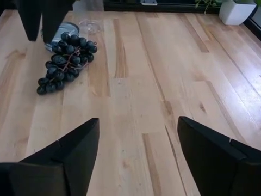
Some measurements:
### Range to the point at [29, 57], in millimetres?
374 mm

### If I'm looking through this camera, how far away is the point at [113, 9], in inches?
21.0 in

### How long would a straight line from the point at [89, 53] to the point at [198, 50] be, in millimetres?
276 mm

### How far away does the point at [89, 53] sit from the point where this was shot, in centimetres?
37.6 cm

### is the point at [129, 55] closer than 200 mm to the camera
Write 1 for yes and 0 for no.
0

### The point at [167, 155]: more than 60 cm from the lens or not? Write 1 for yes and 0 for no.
0

